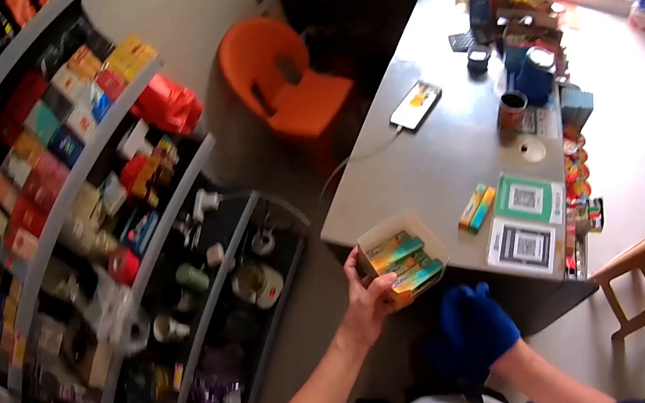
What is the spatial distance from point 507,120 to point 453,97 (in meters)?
0.160

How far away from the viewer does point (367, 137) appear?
75.3cm

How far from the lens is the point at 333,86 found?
4.520ft

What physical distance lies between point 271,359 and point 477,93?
118.0cm

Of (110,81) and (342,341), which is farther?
(110,81)

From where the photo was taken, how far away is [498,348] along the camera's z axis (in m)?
0.374

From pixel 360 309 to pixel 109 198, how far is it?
709mm

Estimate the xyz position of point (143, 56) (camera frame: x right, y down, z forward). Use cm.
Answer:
(-41.7, -29.7, 62.0)

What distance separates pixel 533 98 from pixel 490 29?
0.289m

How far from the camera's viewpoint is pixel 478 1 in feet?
2.637

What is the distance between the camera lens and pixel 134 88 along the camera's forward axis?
1.983 ft

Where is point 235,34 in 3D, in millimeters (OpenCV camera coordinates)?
(-373, -628, 1173)

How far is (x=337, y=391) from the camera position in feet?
1.260

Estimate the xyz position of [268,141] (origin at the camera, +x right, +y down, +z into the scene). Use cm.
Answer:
(-26.1, -27.8, 157.6)

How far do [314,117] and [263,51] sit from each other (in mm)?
380

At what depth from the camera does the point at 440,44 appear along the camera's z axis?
86.5 cm

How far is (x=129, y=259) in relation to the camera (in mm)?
725

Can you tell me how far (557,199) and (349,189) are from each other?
1.447 ft

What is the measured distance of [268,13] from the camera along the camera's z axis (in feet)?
4.771
